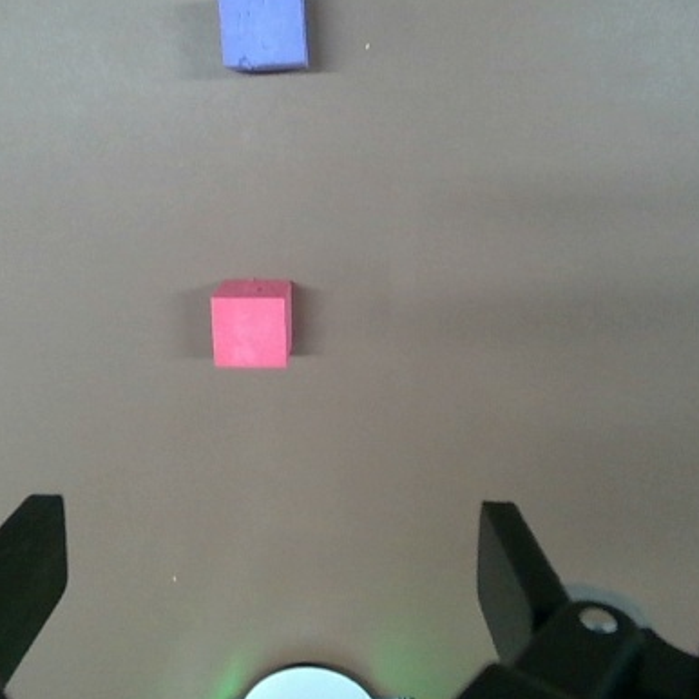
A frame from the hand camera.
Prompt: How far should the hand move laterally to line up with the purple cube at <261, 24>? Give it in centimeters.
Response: Looks like 3.1 centimeters to the left.

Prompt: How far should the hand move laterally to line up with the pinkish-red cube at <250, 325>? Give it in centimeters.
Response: Looks like 4.3 centimeters to the left.

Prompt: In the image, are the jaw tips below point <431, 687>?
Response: No.

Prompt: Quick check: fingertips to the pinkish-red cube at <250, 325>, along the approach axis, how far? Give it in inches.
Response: Approximately 15.7 inches.

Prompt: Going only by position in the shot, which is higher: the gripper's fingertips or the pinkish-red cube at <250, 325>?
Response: The pinkish-red cube at <250, 325> is higher in the shot.

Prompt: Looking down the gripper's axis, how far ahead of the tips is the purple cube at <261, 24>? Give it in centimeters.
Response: About 36.6 centimeters.

